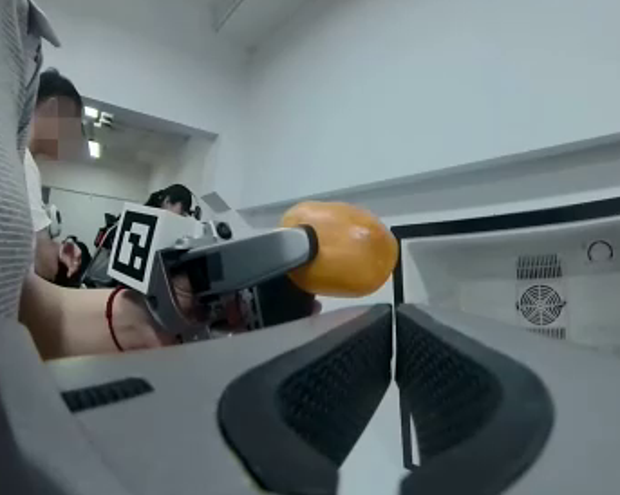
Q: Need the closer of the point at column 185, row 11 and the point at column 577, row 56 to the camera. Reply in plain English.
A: The point at column 577, row 56 sits closer.
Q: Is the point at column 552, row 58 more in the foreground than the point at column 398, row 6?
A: Yes.
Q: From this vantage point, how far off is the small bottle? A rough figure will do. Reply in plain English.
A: I can't answer that: there isn't a small bottle in the photo.
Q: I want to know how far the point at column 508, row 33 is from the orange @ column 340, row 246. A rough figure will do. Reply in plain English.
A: About 1.19 m apart.
